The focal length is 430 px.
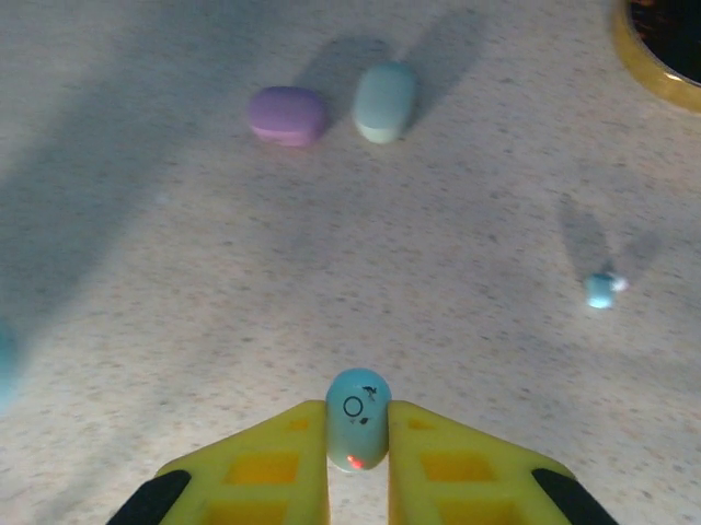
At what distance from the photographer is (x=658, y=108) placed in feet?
0.979

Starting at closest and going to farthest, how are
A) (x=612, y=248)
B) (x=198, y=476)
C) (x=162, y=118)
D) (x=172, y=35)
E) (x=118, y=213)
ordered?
1. (x=198, y=476)
2. (x=612, y=248)
3. (x=118, y=213)
4. (x=162, y=118)
5. (x=172, y=35)

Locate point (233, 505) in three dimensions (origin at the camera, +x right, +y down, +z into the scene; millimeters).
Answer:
(-16, 33, 58)

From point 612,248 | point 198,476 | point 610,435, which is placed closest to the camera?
point 198,476

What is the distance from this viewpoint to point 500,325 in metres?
0.272

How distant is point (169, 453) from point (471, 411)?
197mm

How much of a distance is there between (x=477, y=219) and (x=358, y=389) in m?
0.230

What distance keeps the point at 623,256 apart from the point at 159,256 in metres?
0.325

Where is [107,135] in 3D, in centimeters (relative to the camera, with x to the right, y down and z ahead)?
(-21.2, -11.5, 36.9)

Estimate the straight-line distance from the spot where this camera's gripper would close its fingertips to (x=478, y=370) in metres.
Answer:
0.192

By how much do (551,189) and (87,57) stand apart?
1.407 ft

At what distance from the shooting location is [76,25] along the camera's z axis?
41.7 cm

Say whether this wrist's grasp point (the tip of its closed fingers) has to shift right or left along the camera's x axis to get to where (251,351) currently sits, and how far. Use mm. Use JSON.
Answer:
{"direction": "left", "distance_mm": 70}

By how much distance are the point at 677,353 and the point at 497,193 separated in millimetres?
145

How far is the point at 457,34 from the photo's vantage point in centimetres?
34.4

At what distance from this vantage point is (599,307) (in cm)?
26.6

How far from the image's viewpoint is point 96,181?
1.170ft

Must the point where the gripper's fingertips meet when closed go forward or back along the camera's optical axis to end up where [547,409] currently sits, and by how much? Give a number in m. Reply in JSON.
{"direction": "forward", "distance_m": 0.160}

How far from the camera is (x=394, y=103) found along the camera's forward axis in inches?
11.95

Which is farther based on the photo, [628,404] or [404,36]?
[404,36]

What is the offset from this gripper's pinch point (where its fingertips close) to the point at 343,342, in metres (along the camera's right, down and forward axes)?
(-0.007, 0.016, 0.191)

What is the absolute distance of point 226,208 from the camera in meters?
0.329

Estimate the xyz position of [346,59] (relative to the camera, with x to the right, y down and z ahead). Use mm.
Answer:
(-4, -172, 353)

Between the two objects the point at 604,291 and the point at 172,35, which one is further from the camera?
the point at 172,35

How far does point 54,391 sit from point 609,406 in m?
0.370

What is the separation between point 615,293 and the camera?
10.50 inches
